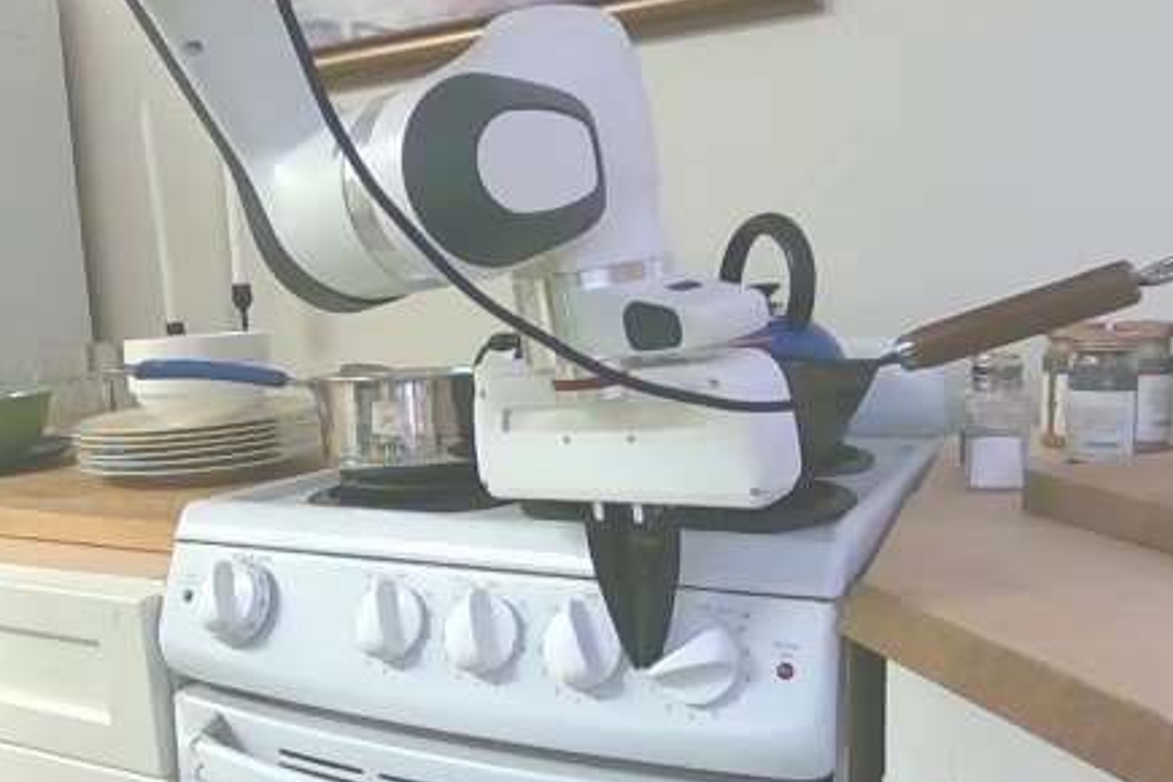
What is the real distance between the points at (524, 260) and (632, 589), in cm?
20.0
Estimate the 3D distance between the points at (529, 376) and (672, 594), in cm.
14.3
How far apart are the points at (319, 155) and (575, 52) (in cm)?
13.1
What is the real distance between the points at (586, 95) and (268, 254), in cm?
17.8
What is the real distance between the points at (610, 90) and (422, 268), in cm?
13.2
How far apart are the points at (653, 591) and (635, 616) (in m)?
0.020
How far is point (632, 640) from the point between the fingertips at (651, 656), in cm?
1.7
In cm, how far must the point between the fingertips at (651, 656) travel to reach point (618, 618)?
2.9
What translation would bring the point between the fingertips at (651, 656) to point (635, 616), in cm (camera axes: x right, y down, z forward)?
-1.0, -2.5, -1.3
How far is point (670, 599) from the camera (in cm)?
58.5
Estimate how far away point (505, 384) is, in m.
0.606
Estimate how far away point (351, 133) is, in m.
0.484
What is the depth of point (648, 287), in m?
0.531
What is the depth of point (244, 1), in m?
0.506
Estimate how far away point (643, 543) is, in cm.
56.8
